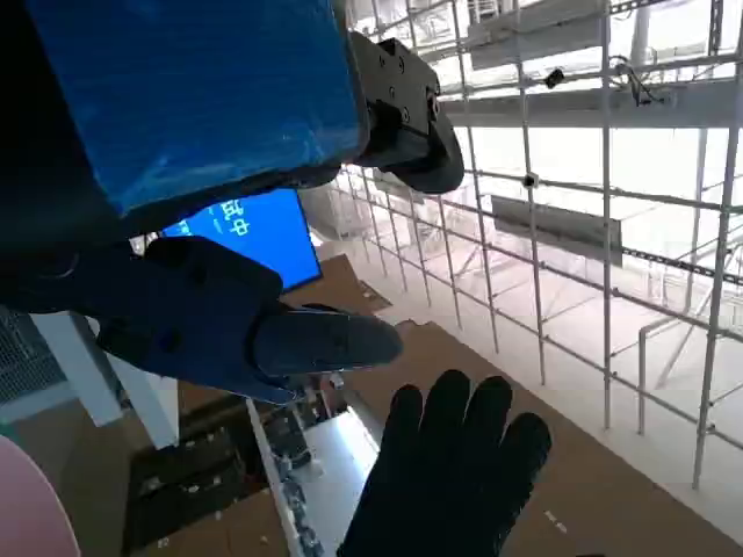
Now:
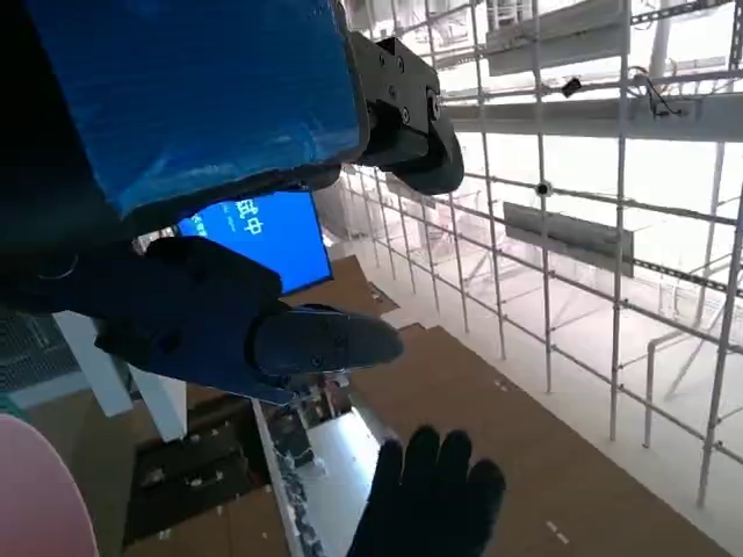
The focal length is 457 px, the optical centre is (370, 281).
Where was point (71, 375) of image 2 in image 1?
[56, 386]
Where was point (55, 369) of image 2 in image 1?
[39, 381]
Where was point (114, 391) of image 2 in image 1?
[103, 400]
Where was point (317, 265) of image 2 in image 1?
[306, 264]
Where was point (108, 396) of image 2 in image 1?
[97, 405]
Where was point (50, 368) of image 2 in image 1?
[36, 379]
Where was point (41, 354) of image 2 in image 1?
[25, 365]
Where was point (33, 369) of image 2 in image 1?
[18, 381]
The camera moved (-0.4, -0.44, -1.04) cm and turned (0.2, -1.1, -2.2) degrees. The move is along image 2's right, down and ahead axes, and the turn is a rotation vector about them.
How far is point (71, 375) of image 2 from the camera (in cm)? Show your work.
Same point in image 1: (56, 386)
Lens distortion: small
Without the rotation = (56, 386) rotated by (-0.2, 1.1, 2.2) degrees = (65, 374)
Disparity in x = 65 - 71 = -6 px, too small to triangulate
Depth by eye ≈ 112.3 cm
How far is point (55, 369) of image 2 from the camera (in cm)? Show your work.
Same point in image 1: (39, 381)
Lens distortion: small
Without the rotation = (39, 381) rotated by (-0.2, 1.1, 2.2) degrees = (48, 369)
Disparity in x = 48 - 55 = -7 px, too small to triangulate
Depth by eye ≈ 111.1 cm
